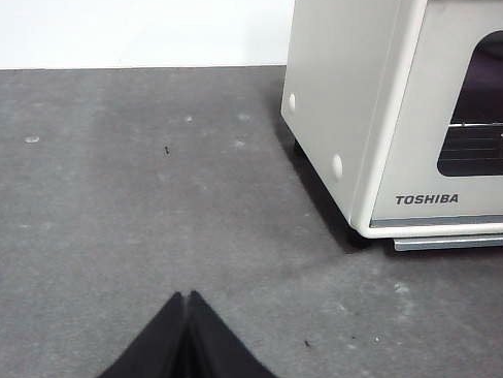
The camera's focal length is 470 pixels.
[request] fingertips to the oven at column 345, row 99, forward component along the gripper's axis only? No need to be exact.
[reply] 22 centimetres.
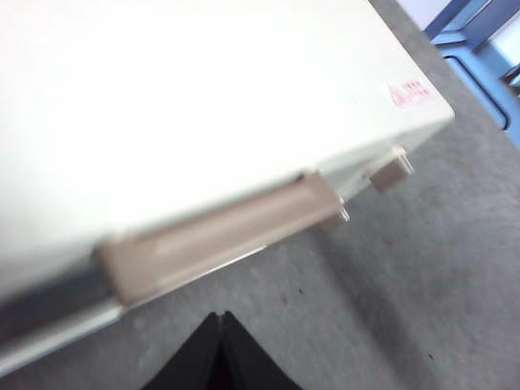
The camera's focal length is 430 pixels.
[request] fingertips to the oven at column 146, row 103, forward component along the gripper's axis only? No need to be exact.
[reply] 10 centimetres.
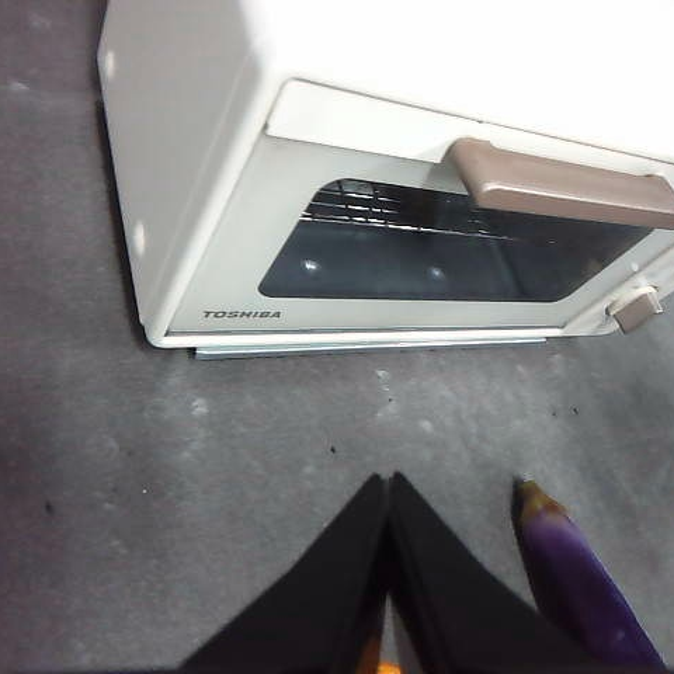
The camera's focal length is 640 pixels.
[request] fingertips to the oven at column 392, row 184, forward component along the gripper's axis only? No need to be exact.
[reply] 17 centimetres.
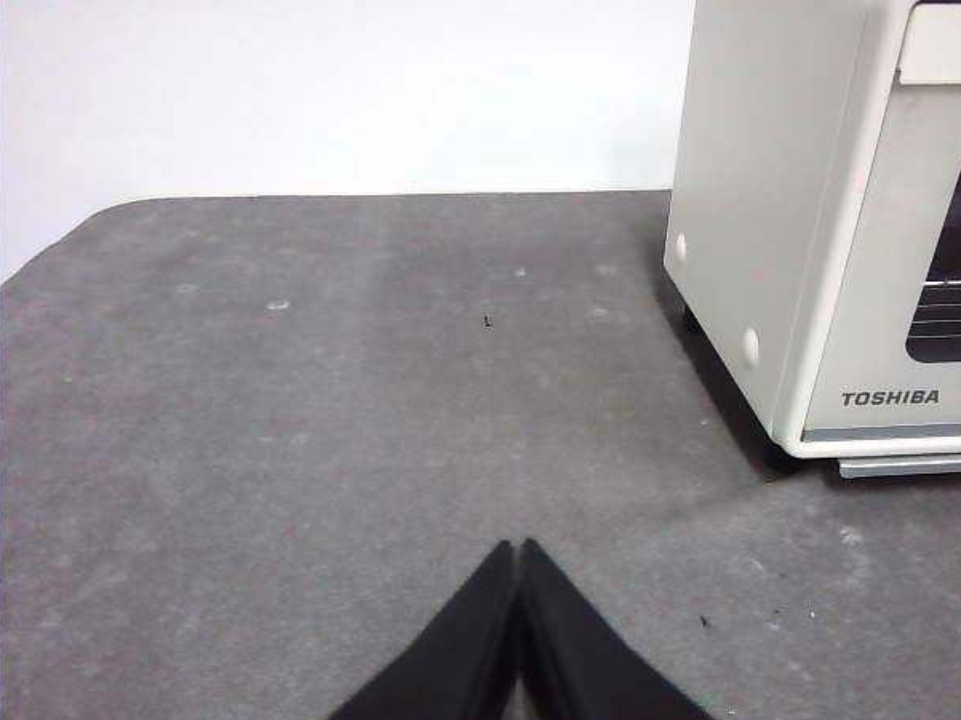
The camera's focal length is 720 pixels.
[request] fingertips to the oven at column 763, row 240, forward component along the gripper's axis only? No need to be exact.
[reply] 22 centimetres.
